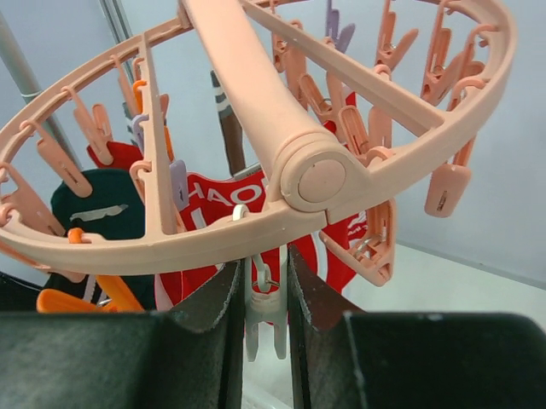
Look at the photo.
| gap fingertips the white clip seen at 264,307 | 3.0 centimetres |
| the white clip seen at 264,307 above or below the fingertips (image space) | below |
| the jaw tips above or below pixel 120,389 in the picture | above |
